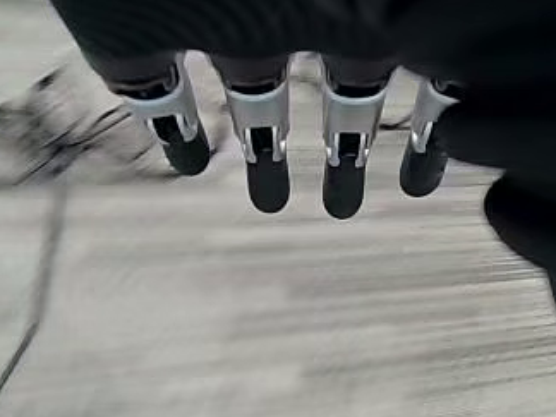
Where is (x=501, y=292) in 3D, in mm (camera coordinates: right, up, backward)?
(338, -127, -776)

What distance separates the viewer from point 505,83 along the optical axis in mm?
61

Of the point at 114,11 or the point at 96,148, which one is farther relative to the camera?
the point at 96,148

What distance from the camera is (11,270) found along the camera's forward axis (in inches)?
26.43

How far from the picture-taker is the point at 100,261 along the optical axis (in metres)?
0.69

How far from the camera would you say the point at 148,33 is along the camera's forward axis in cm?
8.8

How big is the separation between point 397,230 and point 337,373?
0.788ft

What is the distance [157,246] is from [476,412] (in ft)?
1.57

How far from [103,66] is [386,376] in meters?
0.65

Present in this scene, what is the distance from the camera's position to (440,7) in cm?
6.0

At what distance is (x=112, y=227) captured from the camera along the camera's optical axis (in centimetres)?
72.0

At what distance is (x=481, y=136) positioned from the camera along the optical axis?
0.07 metres

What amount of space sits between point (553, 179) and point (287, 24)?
0.04 meters

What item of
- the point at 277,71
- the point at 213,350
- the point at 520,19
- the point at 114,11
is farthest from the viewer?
the point at 213,350

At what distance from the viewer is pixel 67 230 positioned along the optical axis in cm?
70.8

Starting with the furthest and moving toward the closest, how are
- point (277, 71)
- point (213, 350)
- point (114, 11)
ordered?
point (213, 350)
point (277, 71)
point (114, 11)

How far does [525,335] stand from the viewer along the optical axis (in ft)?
2.46

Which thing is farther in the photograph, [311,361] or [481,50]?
[311,361]

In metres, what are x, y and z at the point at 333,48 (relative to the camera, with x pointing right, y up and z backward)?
(0.009, 0.025, -0.089)

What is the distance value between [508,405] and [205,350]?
419mm

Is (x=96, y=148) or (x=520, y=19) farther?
(x=96, y=148)

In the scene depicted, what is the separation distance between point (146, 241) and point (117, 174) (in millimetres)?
106

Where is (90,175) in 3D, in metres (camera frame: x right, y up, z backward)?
(-0.247, 0.040, -0.751)
